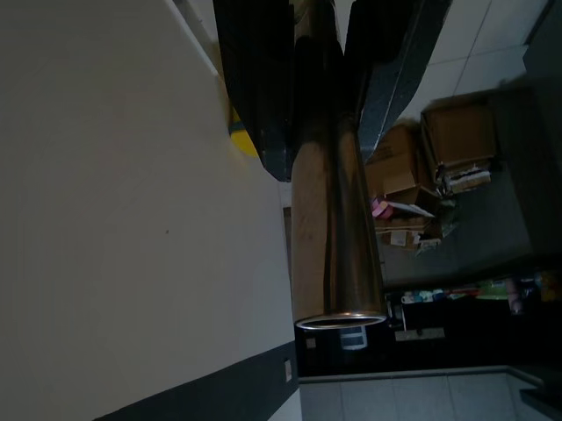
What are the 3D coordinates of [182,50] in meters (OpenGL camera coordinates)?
(-0.223, 0.369, -0.757)

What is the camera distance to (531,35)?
1.007 m

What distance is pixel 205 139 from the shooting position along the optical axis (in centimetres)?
81.0

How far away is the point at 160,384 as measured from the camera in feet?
1.609

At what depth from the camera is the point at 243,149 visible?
41.60 inches

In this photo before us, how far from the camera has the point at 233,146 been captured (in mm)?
982

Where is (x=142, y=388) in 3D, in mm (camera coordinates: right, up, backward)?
(-186, -227, -452)

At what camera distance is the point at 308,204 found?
0.065m

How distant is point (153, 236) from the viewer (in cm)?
53.4

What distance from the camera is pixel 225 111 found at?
95.7 centimetres

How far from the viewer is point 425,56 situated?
67mm
